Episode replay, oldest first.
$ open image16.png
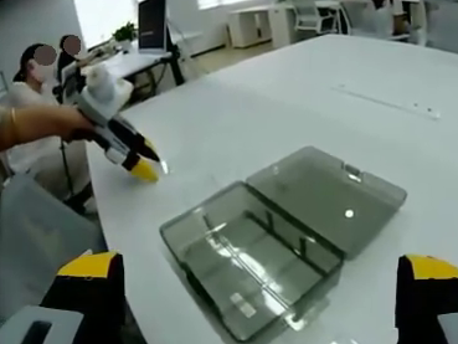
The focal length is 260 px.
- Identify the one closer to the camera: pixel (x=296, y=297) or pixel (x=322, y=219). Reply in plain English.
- That's pixel (x=296, y=297).
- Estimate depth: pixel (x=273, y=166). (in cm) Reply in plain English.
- Maybe 34 cm.
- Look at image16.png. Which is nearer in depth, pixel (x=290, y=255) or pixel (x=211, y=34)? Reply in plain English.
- Pixel (x=290, y=255) sits closer.
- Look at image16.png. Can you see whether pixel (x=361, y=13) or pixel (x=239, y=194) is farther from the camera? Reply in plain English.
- pixel (x=361, y=13)
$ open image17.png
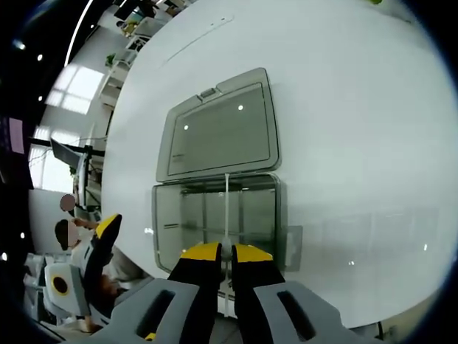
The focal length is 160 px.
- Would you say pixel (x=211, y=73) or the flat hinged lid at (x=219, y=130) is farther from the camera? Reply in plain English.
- My answer is pixel (x=211, y=73).
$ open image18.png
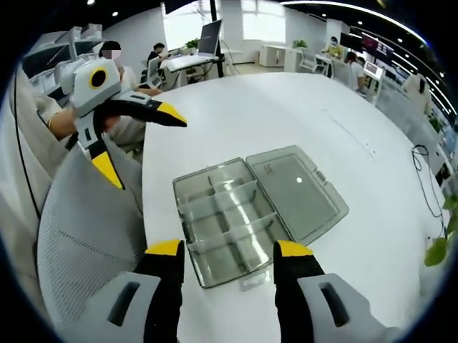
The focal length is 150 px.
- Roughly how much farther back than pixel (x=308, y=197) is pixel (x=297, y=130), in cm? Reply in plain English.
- 14 cm more distance.
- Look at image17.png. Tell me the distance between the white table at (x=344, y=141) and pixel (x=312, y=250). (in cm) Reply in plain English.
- Best guess: 11 cm.
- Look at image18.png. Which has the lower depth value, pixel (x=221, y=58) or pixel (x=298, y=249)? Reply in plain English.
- Pixel (x=298, y=249), it seems.
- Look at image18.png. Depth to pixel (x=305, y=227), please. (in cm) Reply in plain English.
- The camera is 18 cm from pixel (x=305, y=227).
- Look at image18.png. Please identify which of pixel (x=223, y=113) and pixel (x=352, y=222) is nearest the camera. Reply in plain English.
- Pixel (x=352, y=222) is the nearer one.
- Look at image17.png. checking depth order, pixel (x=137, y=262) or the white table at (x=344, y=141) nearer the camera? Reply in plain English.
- The white table at (x=344, y=141) is the nearer one.
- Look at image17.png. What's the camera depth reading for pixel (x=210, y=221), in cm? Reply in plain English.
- Estimated at 19 cm.
